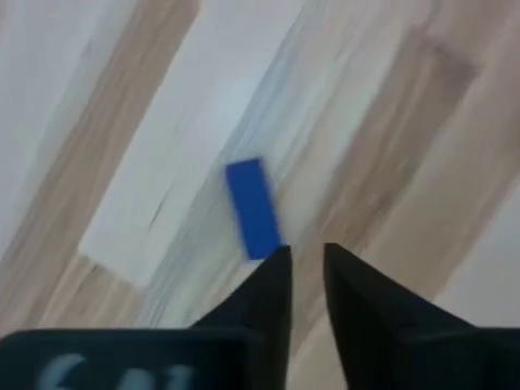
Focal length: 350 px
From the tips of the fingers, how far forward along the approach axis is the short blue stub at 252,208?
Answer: 2.7 in
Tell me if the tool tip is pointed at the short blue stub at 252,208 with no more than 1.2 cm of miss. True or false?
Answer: False
